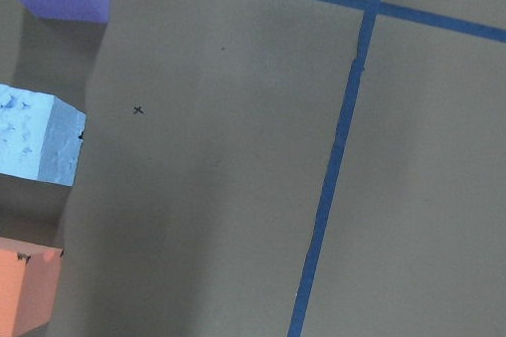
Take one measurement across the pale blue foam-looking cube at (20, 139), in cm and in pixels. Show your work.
True size ≈ 6.0 cm
Edges: (13, 176), (30, 91)
Size in pixels = √((30 − 13)² + (176 − 91)²) = 87 px
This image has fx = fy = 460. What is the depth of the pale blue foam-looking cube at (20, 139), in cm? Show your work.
Distance from the camera = focal length × true size / size in pixels = 460 × 6.0 / 87 = 31.7 cm
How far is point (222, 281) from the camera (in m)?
0.372
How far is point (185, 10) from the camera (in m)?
0.372
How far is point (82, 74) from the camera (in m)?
0.373
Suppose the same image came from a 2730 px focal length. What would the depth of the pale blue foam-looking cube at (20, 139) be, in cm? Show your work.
Distance from the camera = focal length × true size / size in pixels = 2730 × 6.0 / 87 = 188.3 cm
